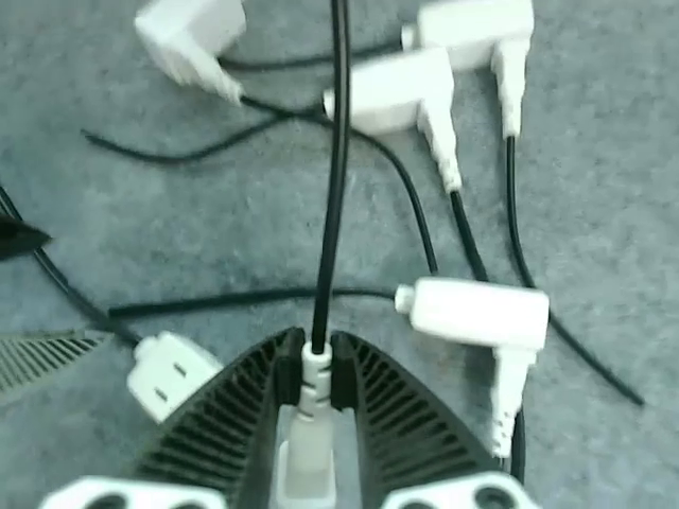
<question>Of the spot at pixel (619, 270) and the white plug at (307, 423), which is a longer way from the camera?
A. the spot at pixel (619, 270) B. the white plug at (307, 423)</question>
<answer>A</answer>
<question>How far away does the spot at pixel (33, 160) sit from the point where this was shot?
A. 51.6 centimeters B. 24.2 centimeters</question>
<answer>B</answer>
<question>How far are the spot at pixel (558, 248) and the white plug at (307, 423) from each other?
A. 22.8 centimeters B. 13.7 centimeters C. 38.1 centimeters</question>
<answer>B</answer>
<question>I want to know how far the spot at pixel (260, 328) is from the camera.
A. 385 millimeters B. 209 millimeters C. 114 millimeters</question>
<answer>B</answer>
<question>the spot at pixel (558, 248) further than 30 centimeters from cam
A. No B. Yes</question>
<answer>A</answer>
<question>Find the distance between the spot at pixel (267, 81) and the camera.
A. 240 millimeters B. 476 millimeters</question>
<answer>A</answer>
